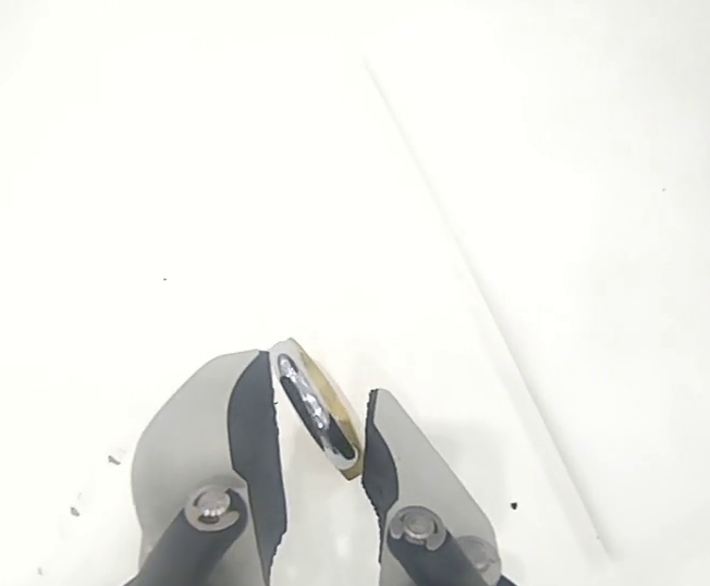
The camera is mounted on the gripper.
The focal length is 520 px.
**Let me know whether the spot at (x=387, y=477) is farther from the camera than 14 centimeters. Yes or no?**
No

